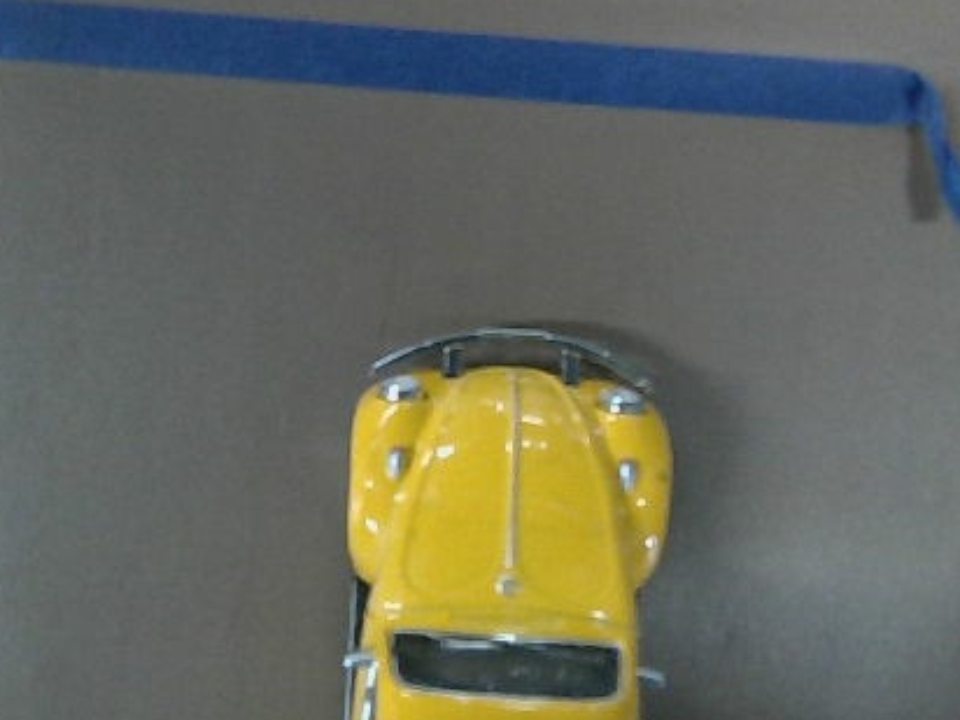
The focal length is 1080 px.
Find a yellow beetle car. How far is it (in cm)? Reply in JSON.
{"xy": [513, 446], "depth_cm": 15.2}
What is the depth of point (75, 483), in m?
0.182
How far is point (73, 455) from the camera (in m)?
0.182
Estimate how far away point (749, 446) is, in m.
0.182
